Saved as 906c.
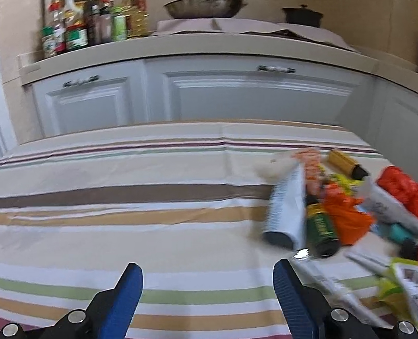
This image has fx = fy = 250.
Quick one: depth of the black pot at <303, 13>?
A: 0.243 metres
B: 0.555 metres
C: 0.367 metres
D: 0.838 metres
D: 0.838 metres
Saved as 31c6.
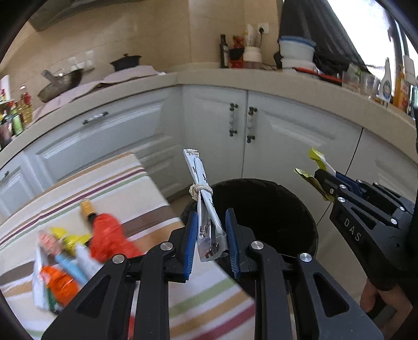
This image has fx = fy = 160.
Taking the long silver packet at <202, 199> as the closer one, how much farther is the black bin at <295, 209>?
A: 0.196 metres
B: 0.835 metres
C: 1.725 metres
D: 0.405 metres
A: 0.196 metres
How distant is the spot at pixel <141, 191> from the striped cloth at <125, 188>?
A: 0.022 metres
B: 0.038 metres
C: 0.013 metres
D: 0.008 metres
B: 0.038 metres
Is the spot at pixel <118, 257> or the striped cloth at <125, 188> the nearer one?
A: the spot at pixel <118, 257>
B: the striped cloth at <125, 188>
A: the spot at pixel <118, 257>
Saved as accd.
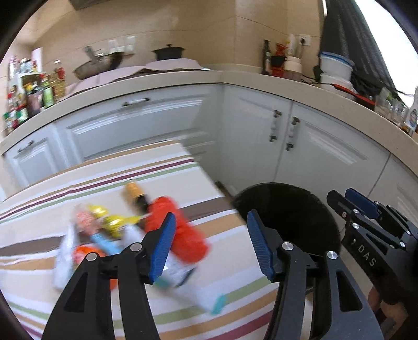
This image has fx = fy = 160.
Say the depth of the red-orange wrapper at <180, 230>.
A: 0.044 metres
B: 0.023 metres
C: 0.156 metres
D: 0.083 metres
C: 0.156 metres
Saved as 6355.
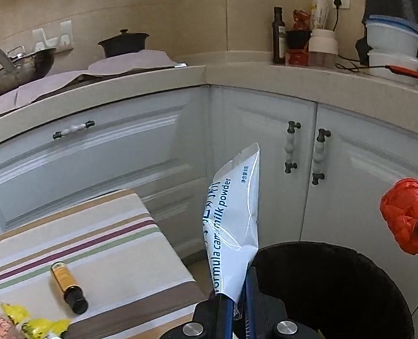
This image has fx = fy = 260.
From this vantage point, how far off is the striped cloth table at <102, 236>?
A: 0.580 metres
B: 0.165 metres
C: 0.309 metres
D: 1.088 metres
C: 0.309 metres
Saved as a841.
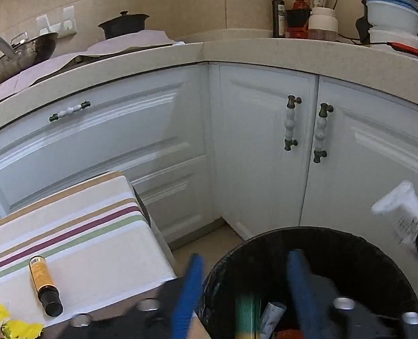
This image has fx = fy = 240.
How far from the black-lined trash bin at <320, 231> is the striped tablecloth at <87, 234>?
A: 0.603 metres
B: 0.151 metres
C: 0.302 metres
C: 0.302 metres
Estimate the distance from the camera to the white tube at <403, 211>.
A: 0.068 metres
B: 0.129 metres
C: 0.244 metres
B: 0.129 metres
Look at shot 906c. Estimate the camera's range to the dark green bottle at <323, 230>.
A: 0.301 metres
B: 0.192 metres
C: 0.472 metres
B: 0.192 metres
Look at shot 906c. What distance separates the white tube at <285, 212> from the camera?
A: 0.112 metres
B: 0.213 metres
B: 0.213 metres
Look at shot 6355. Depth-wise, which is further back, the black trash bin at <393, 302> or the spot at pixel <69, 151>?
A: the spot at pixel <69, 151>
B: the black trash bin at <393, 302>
A: the spot at pixel <69, 151>
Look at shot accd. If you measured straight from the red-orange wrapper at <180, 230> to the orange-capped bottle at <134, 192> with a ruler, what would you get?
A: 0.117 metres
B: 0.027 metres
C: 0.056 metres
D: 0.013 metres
A: 0.117 metres
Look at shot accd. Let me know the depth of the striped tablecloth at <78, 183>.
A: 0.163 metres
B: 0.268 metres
B: 0.268 metres
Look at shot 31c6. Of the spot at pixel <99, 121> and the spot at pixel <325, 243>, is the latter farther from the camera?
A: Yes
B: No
B: No
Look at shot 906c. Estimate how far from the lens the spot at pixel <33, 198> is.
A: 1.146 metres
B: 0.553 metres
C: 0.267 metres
C: 0.267 metres
